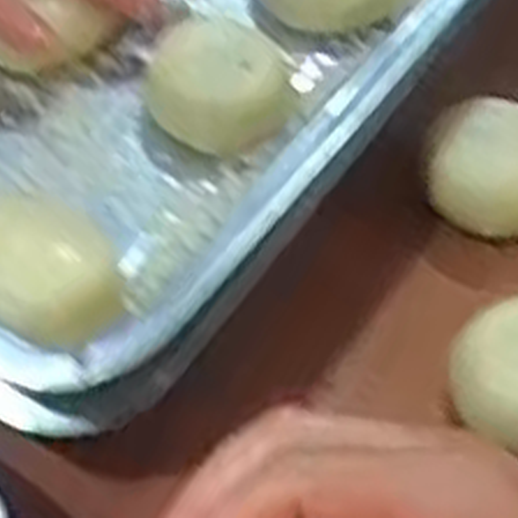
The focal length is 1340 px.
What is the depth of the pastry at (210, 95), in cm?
49.9
